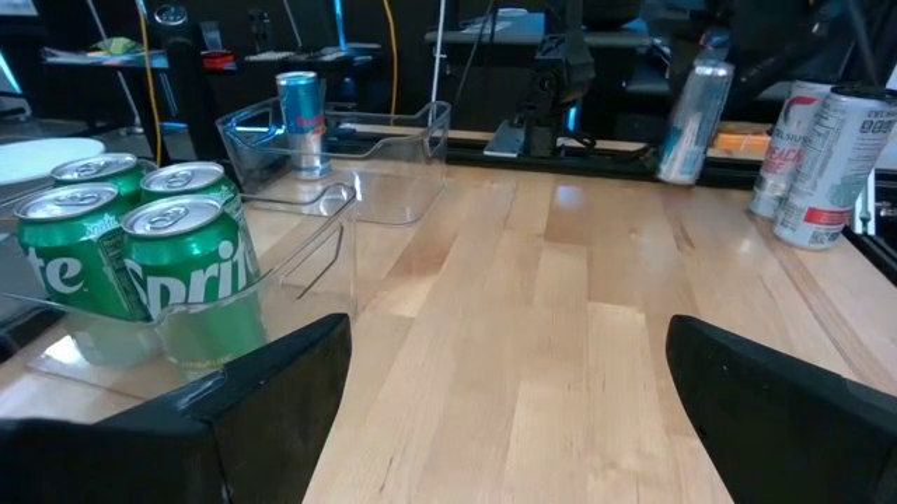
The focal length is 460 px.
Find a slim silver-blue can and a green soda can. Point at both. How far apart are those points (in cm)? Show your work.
Slim silver-blue can: pixel (297, 83), depth ≈ 53.6 cm
Green soda can: pixel (188, 259), depth ≈ 26.3 cm
Offset in the image plane ≈ 21.1 cm
Depth offset = 53.6 − 26.3 = 27.3 cm
Straight-line distance = √(offset in the image plane² + depth offset²) = √(21.1² + 27.3²) = 34.5 cm
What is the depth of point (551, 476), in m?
0.26
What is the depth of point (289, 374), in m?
0.08
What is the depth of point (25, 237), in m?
0.28
